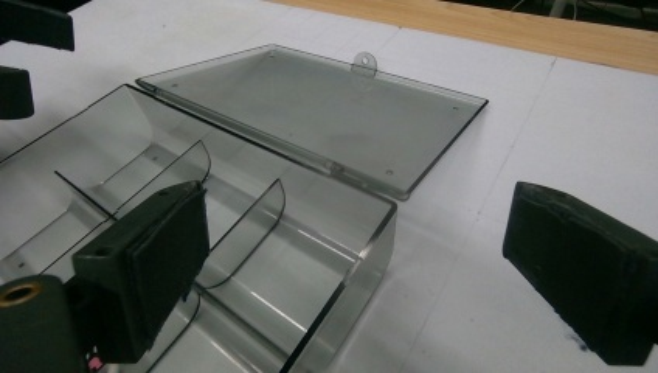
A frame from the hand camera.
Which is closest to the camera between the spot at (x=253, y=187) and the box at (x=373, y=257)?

box at (x=373, y=257)

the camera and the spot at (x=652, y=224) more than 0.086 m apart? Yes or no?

yes

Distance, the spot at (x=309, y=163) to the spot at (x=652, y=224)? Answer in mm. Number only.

156

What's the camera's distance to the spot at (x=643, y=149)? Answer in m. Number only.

0.177

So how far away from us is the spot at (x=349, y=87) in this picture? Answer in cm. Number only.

24.3

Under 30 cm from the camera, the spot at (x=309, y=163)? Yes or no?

yes

